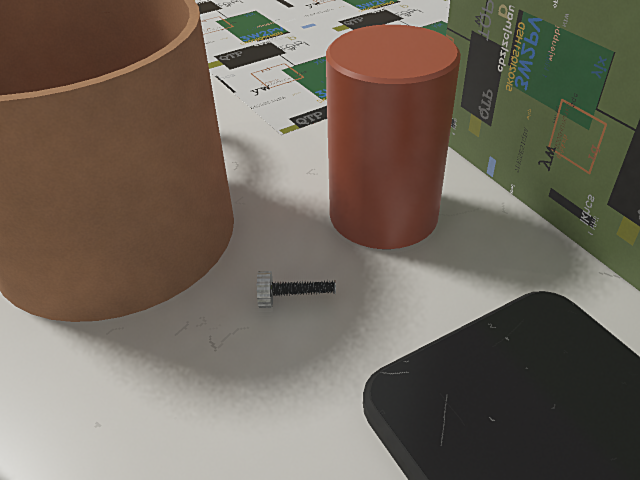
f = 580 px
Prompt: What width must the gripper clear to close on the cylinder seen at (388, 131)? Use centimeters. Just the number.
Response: 3.9

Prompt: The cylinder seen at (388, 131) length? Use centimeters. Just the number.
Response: 7.6

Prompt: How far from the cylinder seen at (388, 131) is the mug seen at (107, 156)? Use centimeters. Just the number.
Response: 8.1

